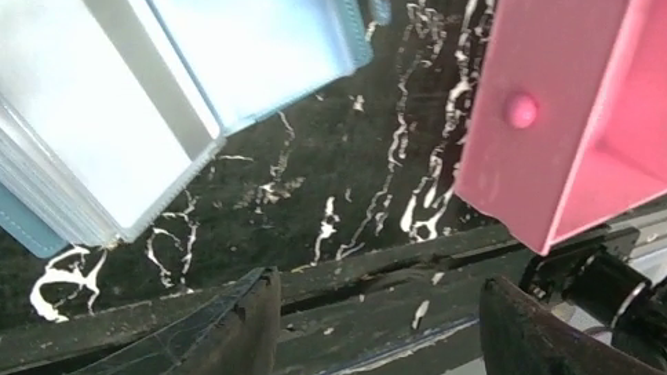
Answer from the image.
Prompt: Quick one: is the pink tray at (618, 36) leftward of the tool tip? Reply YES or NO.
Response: NO

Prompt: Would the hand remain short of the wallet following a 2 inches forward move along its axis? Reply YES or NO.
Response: YES

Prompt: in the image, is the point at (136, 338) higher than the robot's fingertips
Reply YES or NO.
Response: NO

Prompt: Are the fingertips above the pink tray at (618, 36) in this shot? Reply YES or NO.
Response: NO

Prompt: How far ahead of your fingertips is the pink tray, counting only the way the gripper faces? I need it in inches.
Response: 6.2

